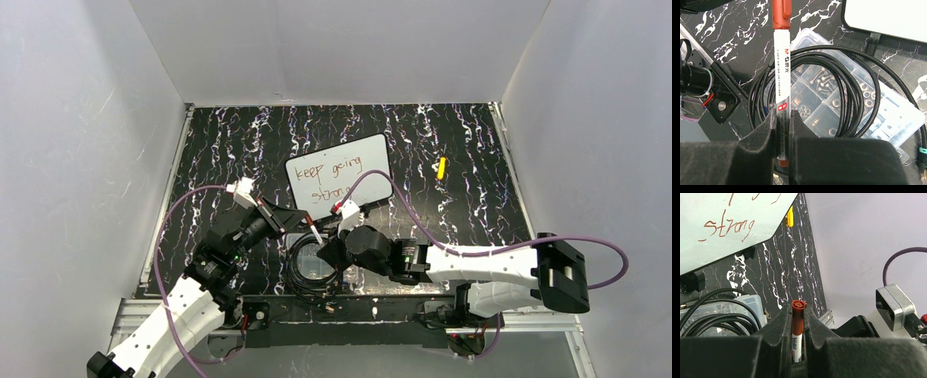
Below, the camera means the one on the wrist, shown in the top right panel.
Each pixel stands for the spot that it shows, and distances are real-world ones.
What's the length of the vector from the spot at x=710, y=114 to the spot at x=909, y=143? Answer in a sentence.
The spot at x=710, y=114 and the spot at x=909, y=143 are 0.364 m apart.
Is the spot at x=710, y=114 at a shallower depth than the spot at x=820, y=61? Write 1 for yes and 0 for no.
0
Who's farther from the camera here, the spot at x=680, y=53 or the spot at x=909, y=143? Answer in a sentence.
As for the spot at x=680, y=53 and the spot at x=909, y=143, the farther away is the spot at x=680, y=53.
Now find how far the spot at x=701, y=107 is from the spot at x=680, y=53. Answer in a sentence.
Measured in 3D, the distance from the spot at x=680, y=53 to the spot at x=701, y=107 is 0.132 m.
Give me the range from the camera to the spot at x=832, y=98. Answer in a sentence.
The spot at x=832, y=98 has a depth from the camera of 0.229 m.
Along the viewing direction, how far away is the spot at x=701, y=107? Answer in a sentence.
The spot at x=701, y=107 is at a depth of 0.362 m.
